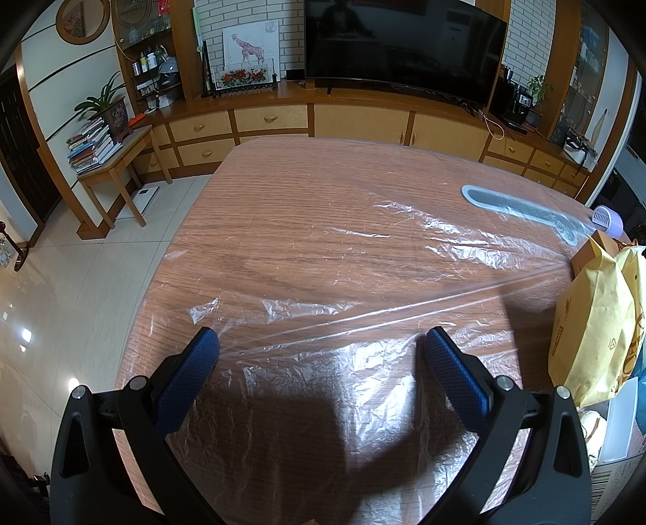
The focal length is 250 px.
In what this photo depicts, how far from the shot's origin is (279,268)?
0.136 m

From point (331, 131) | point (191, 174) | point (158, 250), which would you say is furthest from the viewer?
point (191, 174)

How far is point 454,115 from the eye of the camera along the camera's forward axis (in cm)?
113.8

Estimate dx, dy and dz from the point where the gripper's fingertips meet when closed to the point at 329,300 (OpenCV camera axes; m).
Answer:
(0.005, -0.016, -0.006)

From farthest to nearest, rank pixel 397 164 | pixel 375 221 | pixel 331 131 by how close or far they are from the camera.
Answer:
pixel 331 131
pixel 397 164
pixel 375 221

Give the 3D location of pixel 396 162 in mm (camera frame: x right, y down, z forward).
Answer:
(68, -91, 203)

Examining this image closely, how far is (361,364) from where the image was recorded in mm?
106

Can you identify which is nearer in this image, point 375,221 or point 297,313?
point 297,313

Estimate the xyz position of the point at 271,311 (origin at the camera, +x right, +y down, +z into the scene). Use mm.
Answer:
(-25, 24, 121)

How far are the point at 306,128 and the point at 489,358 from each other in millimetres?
1474

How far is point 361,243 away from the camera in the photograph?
147 mm

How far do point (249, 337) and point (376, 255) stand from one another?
8.3cm

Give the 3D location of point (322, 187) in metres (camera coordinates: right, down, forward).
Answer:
(0.002, -0.057, 0.178)

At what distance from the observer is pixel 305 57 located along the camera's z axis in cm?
105.3

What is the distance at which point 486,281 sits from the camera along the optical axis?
131mm

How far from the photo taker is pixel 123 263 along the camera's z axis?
109.1 centimetres

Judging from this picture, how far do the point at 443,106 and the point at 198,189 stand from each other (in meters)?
1.675

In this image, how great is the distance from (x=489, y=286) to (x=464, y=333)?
0.041 m

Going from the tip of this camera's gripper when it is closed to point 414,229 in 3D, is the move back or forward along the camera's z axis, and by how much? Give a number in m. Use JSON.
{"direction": "forward", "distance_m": 0.024}

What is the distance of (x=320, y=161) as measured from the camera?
0.201 m

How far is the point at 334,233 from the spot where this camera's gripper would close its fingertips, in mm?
58

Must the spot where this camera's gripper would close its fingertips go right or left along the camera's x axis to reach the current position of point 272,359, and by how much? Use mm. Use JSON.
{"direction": "left", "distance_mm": 22}

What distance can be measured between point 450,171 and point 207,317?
23.2 cm

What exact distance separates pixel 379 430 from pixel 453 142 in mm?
1687

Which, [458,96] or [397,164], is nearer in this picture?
[397,164]

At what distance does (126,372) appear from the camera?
0.095 metres

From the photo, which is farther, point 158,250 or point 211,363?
point 158,250
